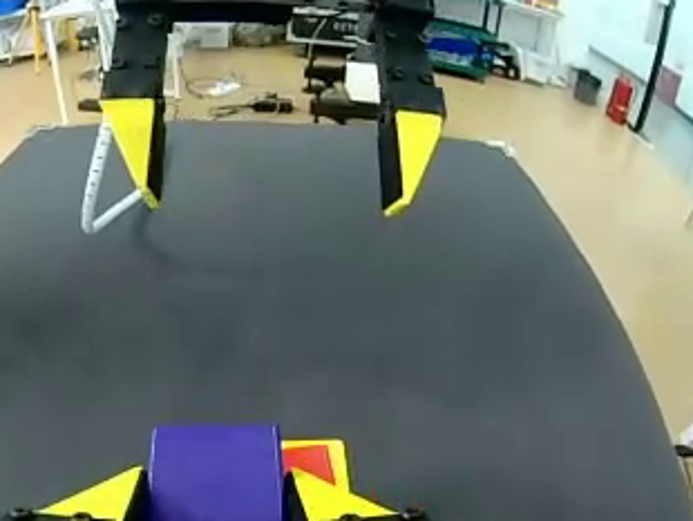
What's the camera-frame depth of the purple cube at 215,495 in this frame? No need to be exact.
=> 83 millimeters.
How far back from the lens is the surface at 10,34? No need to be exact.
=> 3193 millimeters.
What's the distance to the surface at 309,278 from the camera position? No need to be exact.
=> 380 millimeters.
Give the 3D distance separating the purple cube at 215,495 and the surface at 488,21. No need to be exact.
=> 4482 millimeters.
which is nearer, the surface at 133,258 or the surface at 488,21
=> The surface at 133,258.
